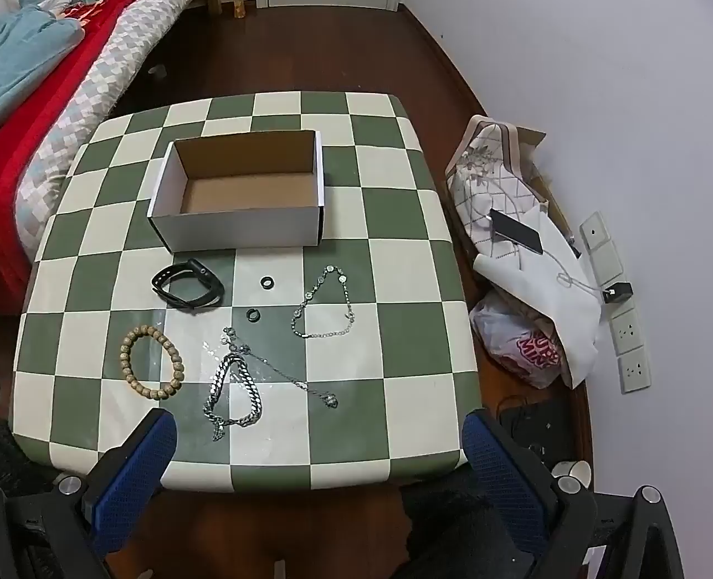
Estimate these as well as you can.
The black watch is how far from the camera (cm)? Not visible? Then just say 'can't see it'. 34.7 cm
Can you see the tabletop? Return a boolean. true
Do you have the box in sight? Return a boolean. true
